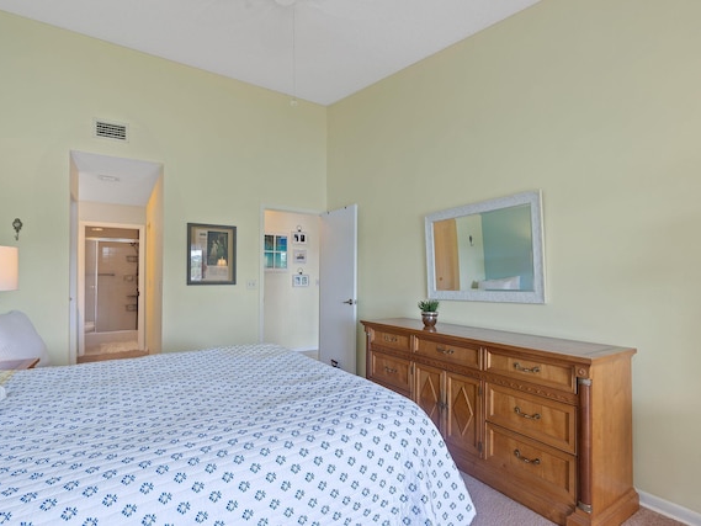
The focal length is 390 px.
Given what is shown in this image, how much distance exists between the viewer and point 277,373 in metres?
2.04

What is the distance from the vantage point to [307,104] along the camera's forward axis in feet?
15.4

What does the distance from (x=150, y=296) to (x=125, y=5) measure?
3.37 meters

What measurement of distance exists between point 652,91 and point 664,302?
1169 mm

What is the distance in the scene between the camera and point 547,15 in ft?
8.61

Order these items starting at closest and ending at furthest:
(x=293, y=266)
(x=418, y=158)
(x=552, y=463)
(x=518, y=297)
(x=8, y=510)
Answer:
(x=8, y=510) → (x=552, y=463) → (x=518, y=297) → (x=418, y=158) → (x=293, y=266)

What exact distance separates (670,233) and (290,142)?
3.72 meters

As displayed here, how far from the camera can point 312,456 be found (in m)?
1.24

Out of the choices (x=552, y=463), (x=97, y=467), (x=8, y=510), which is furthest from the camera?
(x=552, y=463)

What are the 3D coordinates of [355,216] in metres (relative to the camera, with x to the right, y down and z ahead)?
(0.05, -0.52, 4.27)

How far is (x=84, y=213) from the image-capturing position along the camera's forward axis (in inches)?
242

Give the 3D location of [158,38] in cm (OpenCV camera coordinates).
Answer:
(-169, -197, 343)

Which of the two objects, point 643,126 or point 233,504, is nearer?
point 233,504

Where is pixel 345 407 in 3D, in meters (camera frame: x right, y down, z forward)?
(-0.02, 0.57, 1.52)

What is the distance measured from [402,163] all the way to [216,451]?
125 inches

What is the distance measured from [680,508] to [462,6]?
3374mm

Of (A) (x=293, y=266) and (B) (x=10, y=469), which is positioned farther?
(A) (x=293, y=266)

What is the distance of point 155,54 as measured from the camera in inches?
147

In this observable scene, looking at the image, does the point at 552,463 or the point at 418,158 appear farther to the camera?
the point at 418,158

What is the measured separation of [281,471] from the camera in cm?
118

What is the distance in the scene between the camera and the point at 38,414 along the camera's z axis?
1.47m

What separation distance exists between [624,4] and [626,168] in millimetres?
962

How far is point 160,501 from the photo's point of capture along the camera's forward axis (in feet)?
3.33
